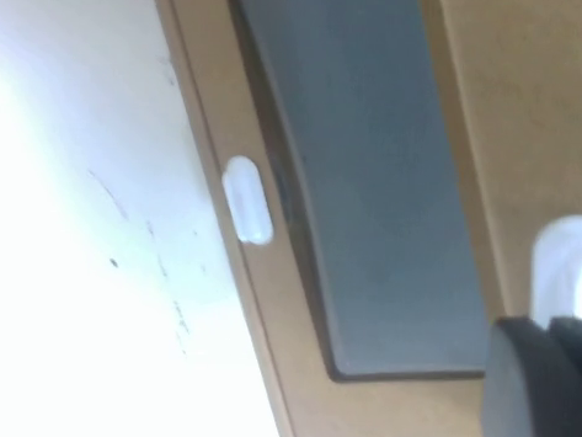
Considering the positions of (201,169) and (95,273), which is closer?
(95,273)

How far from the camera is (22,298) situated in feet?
0.78

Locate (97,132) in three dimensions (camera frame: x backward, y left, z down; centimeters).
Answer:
(-28.1, 7.4, -3.3)

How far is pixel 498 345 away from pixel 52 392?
0.567 ft

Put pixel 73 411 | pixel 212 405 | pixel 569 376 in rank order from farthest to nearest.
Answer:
pixel 212 405
pixel 73 411
pixel 569 376

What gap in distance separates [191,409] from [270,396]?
64 millimetres

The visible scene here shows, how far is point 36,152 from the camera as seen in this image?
25.2cm

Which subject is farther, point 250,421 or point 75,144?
point 250,421

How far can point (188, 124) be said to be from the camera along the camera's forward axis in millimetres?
339

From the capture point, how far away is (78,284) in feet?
0.85

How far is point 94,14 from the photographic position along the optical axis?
0.955 ft

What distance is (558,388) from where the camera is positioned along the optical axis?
0.09 m

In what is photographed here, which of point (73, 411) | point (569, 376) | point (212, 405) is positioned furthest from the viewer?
point (212, 405)

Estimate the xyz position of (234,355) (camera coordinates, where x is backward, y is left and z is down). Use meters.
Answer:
(-0.341, 0.026, 0.063)

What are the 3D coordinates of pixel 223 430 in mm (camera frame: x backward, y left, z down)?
(-322, 29, 92)

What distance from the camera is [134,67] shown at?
309 mm

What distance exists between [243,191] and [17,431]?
152mm

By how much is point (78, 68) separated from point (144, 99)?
39 millimetres

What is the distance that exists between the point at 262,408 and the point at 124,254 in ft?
0.38

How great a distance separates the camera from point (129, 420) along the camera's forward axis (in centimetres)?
27.1

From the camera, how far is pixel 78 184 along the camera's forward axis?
26.7 centimetres

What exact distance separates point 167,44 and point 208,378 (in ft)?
0.49
